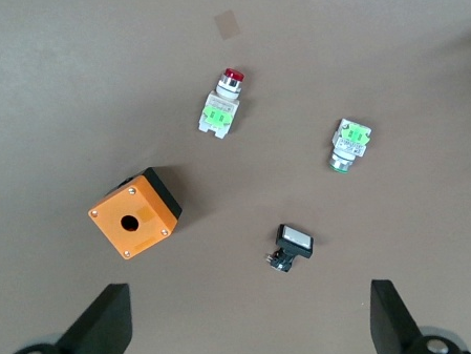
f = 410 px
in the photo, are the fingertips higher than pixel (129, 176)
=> No.
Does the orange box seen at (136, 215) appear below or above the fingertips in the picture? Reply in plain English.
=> In the picture, the orange box seen at (136, 215) is above the fingertips.
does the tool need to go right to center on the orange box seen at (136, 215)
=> No.
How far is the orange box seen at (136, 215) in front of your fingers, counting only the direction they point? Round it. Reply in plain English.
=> The forward offset of the orange box seen at (136, 215) from the gripper's fingertips along the gripper's axis is 12 in.
